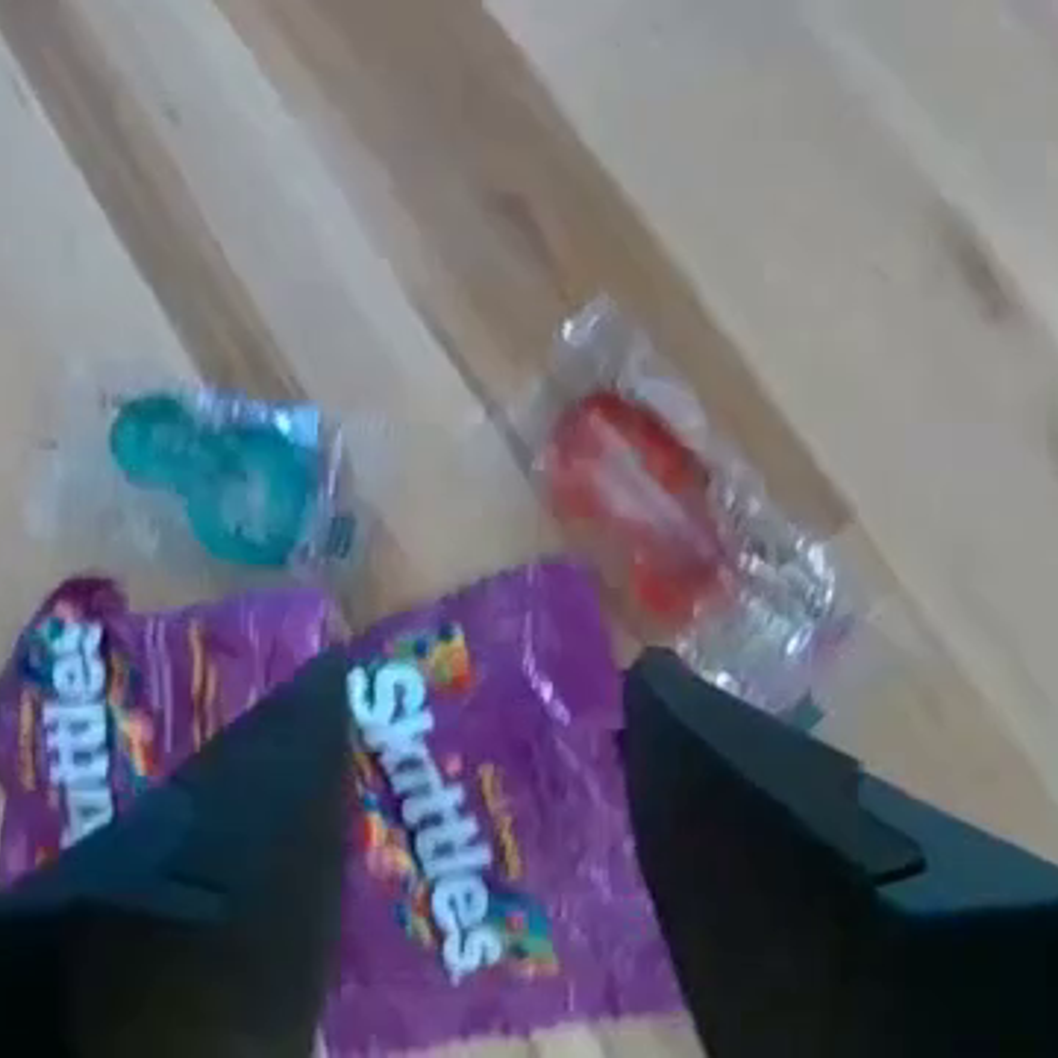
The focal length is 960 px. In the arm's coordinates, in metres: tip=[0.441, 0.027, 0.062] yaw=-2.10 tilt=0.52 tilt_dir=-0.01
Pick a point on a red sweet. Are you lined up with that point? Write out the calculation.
Red sweet: pixel (642, 483)
Spot straight below the gripper: (559, 666)
Offset right in the image ≈ 0.015 m
Offset up in the image ≈ 0.033 m
Image right, in the arm's axes = (cos(yaw), sin(yaw)) = (cos(-2.10), sin(-2.10)) = (-0.505, -0.863)
Image up, in the arm's axes = (-sin(yaw), cos(yaw)) = (0.863, -0.505)
Move = offset right × image right + offset up × image up = 0.015 × (-0.505, -0.863) + 0.033 × (0.863, -0.505) = (0.021, -0.030) m
New position = tip + move = (0.441, 0.027) + (0.021, -0.030) = (0.462, -0.003) m
Distance to move = √(0.021² + (-0.030)²) = 0.037 m
Lined up (within 0.02 m)? 0.037 ≥ 0.02, so no
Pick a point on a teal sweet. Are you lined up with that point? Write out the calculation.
Teal sweet: pixel (218, 468)
Spot straight below the gripper: (559, 666)
Offset right in the image ≈ -0.065 m
Offset up in the image ≈ 0.038 m
Image right, in the arm's axes = (cos(yaw), sin(yaw)) = (cos(-2.10), sin(-2.10)) = (-0.505, -0.863)
Image up, in the arm's axes = (-sin(yaw), cos(yaw)) = (0.863, -0.505)
Move = offset right × image right + offset up × image up = -0.065 × (-0.505, -0.863) + 0.038 × (0.863, -0.505) = (0.066, 0.037) m
New position = tip + move = (0.441, 0.027) + (0.066, 0.037) = (0.507, 0.064) m
Distance to move = √(0.066² + 0.037²) = 0.076 m
Lined up (within 0.02 m)? 0.076 ≥ 0.02, so no
